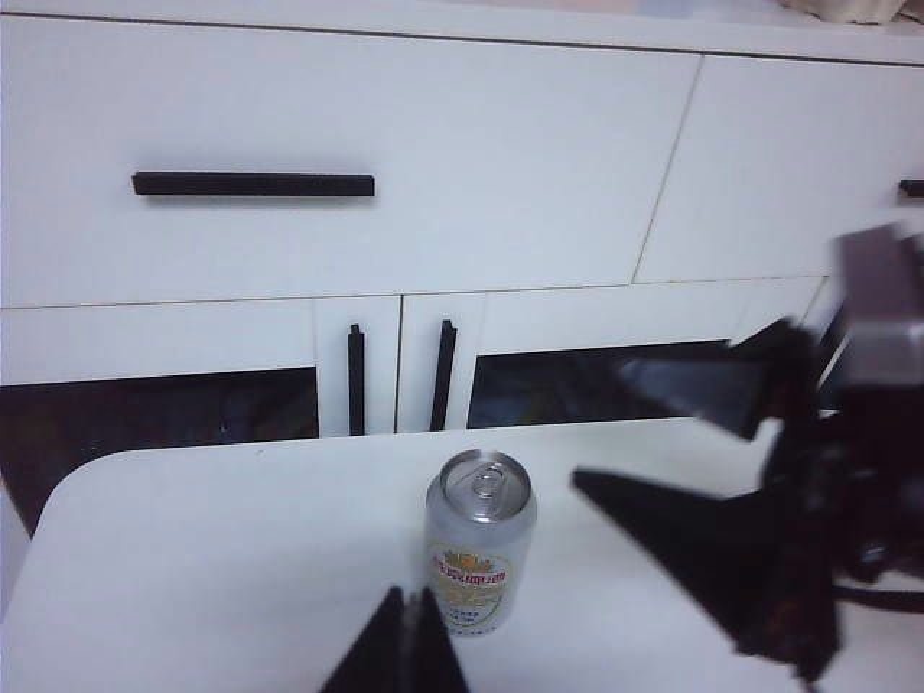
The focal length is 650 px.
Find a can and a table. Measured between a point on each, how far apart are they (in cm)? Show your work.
Can: at (480, 540), depth: about 36.2 cm
Table: at (218, 549), depth: about 45.8 cm
Gap in the image plane: about 18.4 cm
Depth gap = 45.8 - 36.2 = 9.6 cm
Distance = sqrt(gap in the image plane^2 + depth gap^2) = sqrt(18.4^2 + 9.6^2) = 20.8 cm
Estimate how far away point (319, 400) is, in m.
0.579
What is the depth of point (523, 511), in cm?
36.9
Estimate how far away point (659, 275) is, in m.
0.574
